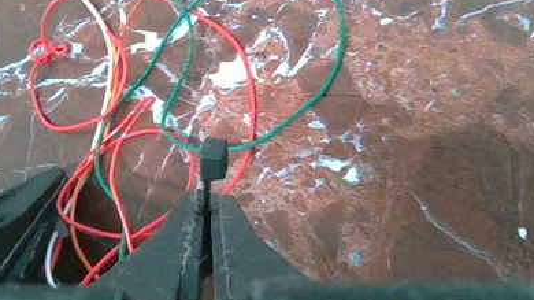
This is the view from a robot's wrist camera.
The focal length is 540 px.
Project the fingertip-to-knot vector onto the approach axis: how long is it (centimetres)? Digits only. 14.1
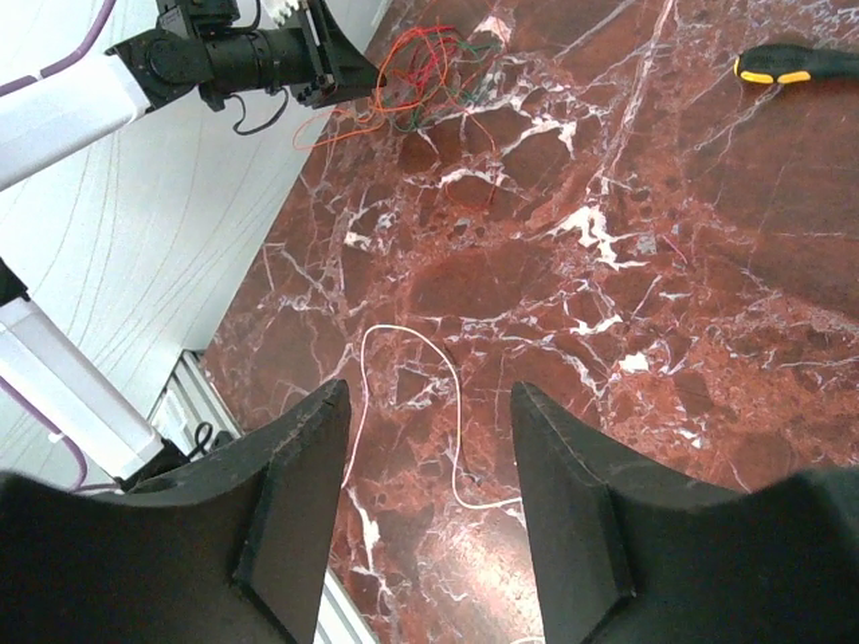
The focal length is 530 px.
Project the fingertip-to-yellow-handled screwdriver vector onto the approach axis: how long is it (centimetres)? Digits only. 29.5
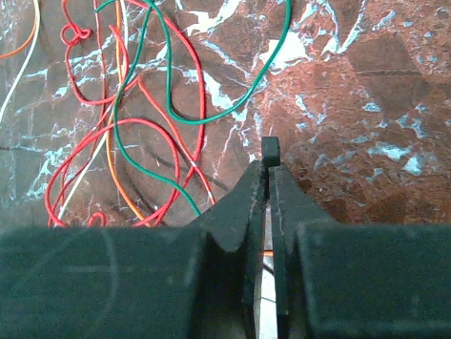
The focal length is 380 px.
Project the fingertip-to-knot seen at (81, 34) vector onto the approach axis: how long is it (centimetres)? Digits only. 11.6
